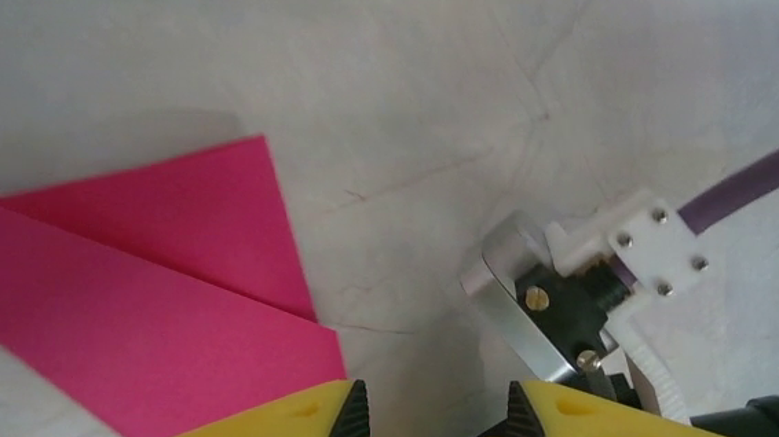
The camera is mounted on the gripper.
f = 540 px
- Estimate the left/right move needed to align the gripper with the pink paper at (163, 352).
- Left: 6.9 cm.
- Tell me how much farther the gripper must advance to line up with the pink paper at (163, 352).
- ~3.7 cm.
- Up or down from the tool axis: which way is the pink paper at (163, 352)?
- Down.
